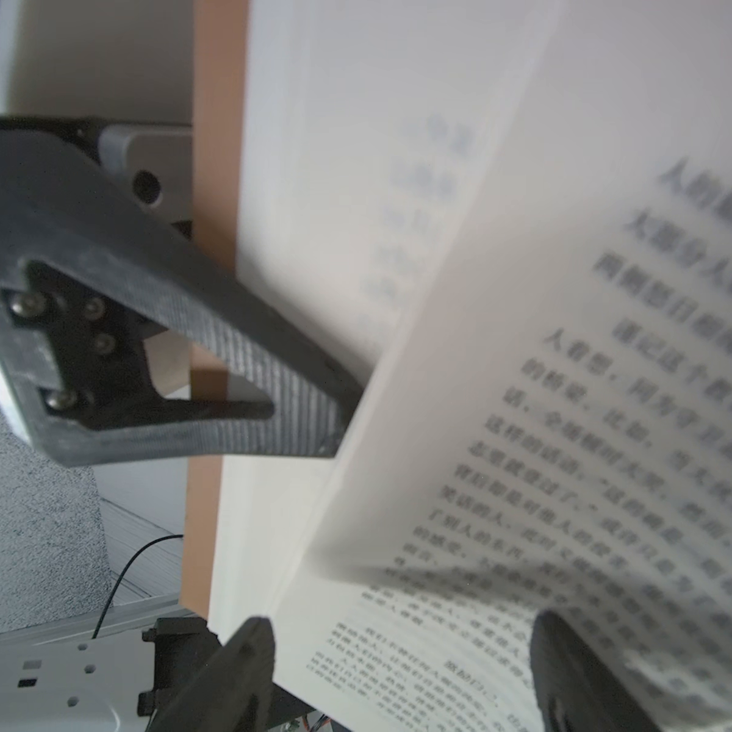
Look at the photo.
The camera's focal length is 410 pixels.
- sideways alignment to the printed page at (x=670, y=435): right 44 mm
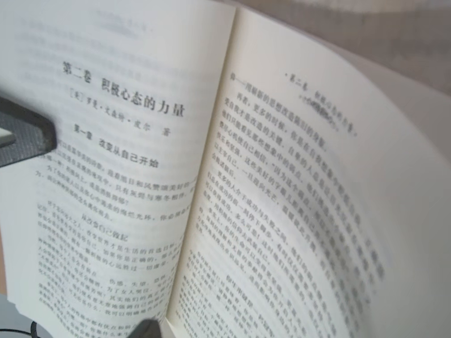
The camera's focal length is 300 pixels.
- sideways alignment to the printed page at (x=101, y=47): left 64 mm
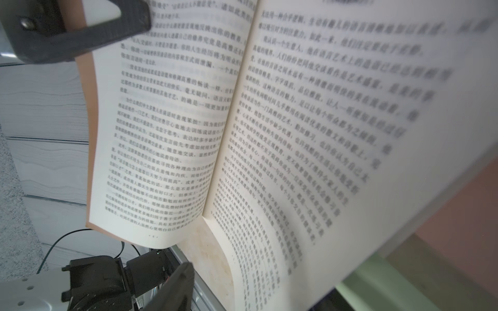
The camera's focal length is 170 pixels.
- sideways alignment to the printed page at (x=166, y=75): left 53 mm
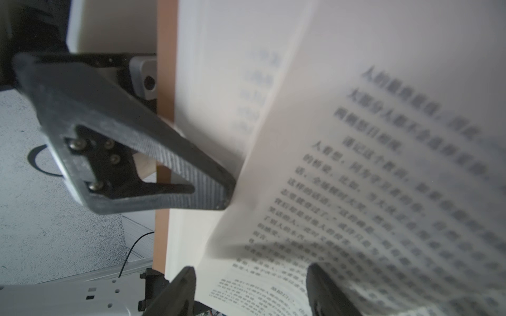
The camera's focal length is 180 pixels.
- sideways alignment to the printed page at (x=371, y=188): right 45 mm
